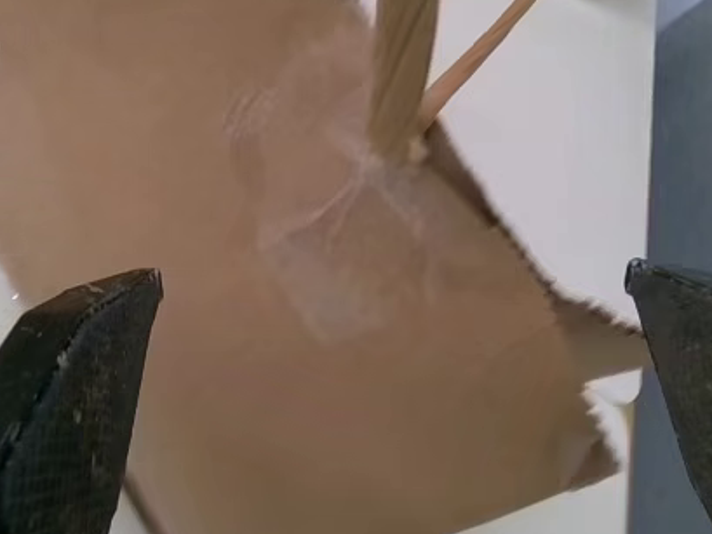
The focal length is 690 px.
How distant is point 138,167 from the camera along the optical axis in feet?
0.479

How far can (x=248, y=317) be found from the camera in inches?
5.51

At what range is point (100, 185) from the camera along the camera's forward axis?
6.15 inches

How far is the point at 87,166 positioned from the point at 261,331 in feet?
0.196

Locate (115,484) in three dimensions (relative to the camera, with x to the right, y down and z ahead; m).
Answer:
(-0.030, 0.027, 0.085)

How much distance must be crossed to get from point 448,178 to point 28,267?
13.7 centimetres

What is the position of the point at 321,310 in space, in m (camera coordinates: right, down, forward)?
(-0.007, 0.008, 0.131)

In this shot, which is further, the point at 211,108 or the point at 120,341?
the point at 211,108

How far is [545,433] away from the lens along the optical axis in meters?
0.119

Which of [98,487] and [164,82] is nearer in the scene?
[98,487]

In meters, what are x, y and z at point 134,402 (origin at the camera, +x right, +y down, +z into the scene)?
(-0.030, 0.019, 0.093)

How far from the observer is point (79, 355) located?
0.238 ft

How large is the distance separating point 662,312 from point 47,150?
5.58 inches

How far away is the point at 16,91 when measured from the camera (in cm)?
16.5

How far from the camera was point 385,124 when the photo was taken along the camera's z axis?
108 millimetres

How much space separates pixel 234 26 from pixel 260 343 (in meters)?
0.062

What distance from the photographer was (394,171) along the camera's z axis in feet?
0.373

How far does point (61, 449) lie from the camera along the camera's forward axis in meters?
0.068

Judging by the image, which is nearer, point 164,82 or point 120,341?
point 120,341

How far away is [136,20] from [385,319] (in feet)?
0.252
